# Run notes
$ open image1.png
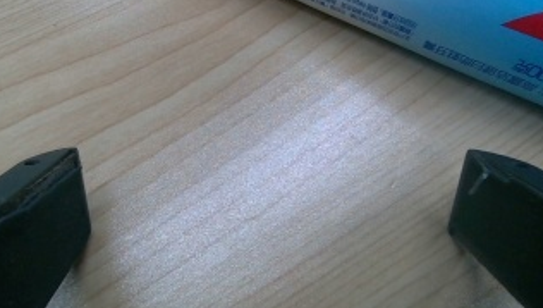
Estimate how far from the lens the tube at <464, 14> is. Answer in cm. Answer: 10.4 centimetres
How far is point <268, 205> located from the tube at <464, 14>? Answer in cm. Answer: 7.3 centimetres
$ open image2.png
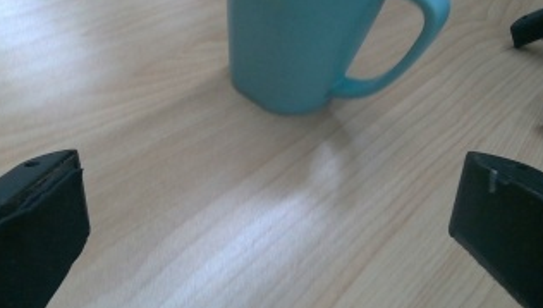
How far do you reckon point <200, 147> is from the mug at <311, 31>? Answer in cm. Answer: 8.5 centimetres
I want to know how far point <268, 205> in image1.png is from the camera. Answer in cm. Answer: 10.1 centimetres
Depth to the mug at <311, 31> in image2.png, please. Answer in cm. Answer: 18.3 centimetres
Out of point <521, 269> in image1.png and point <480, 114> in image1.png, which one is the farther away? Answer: point <480, 114> in image1.png
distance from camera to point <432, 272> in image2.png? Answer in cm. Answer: 18.7 centimetres
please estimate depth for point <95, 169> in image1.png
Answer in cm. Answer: 10.1 centimetres
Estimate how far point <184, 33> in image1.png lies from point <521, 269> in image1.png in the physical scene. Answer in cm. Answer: 11.0 centimetres
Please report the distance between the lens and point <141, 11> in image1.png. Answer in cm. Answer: 12.5 centimetres
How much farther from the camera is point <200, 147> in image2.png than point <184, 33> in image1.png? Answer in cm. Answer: 8.8 centimetres
